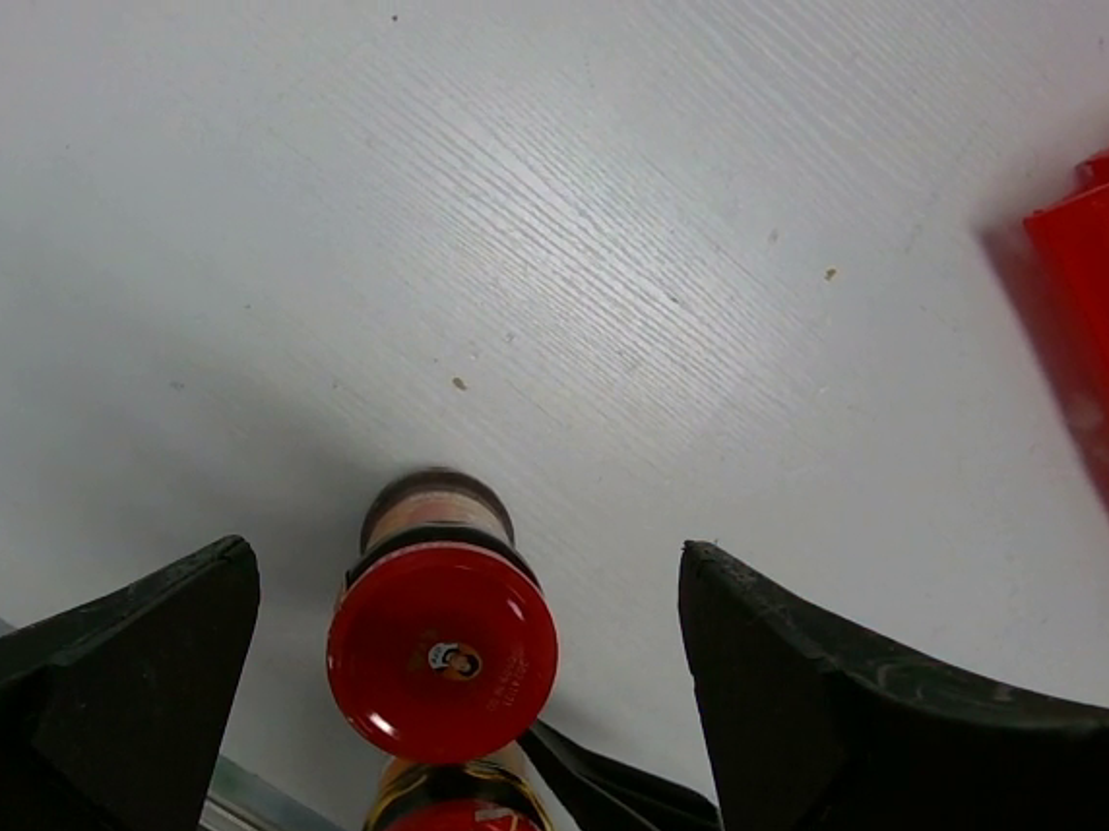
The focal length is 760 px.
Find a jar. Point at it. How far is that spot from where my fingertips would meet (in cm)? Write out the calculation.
Where the fingertips would meet: pixel (463, 557), depth ≈ 14.9 cm
Jar: pixel (443, 638), depth ≈ 21.4 cm
Forward = object depth - fingertip depth = 21.4 - 14.9 = 6.5 cm
Right of the fingertips ≈ -0.8 cm
Down from the fingertips ≈ 3.0 cm
Distance = √(forward² + right² + down²) = √(6.5² + (-0.8)² + 3.0²) = 7.2 cm
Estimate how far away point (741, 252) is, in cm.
33.3
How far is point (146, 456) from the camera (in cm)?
32.9
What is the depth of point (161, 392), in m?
0.325
